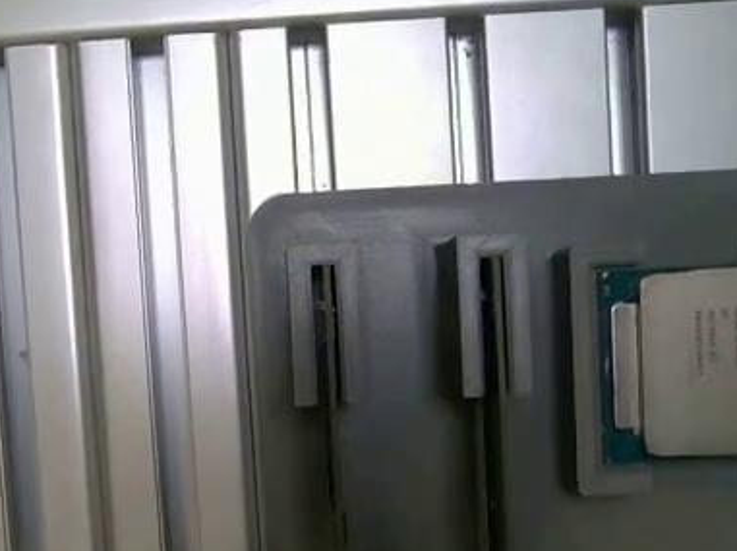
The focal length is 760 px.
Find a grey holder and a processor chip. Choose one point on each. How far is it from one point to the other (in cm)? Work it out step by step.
Grey holder: at (401, 534), depth ~ 18.6 cm
Processor chip: at (718, 358), depth ~ 17.1 cm
Difference in the image plane ~ 8.2 cm
Depth difference = 18.6 - 17.1 = 1.5 cm
Distance = sqrt(difference in the image plane**2 + depth difference**2) = sqrt(8.2**2 + 1.5**2) = 8.3 cm
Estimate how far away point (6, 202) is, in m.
0.188
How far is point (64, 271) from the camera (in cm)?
18.7
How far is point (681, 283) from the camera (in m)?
0.170
